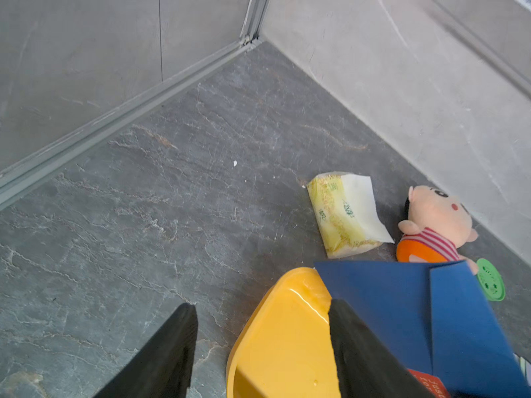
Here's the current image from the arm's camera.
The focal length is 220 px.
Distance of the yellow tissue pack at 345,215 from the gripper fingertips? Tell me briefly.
28.7 centimeters, roughly.
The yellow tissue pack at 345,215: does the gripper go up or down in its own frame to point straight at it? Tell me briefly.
Move the gripper down.
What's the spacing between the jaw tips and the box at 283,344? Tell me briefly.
My estimate: 23.7 centimeters.
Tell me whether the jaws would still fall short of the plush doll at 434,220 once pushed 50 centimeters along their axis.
No.
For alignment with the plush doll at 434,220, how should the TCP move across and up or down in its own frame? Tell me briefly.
Go 29.7 centimeters right and 13.1 centimeters down.
